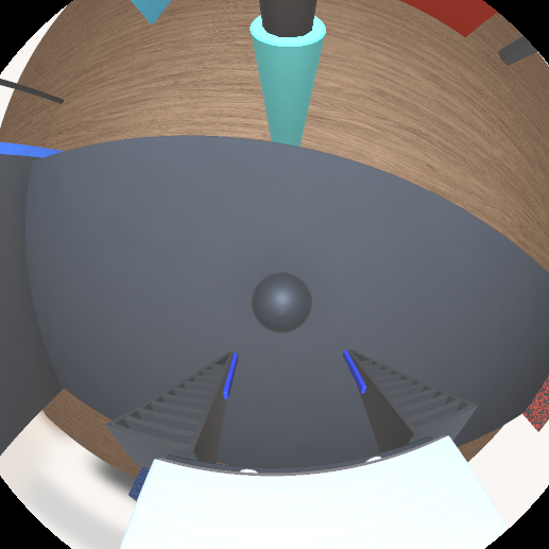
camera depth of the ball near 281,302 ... 0.17 meters
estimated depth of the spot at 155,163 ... 0.19 meters
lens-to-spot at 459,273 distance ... 0.21 meters
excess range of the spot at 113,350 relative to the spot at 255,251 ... 0.05 meters
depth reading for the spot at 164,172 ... 0.20 meters
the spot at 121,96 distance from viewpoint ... 0.69 meters
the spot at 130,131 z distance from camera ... 0.75 meters
